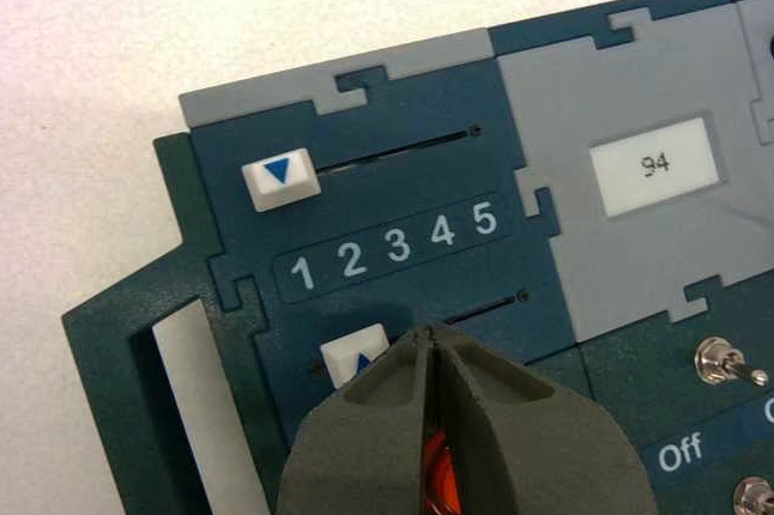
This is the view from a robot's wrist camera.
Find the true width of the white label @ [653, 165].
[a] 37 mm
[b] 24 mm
b

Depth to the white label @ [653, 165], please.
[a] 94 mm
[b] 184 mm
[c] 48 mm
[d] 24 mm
b

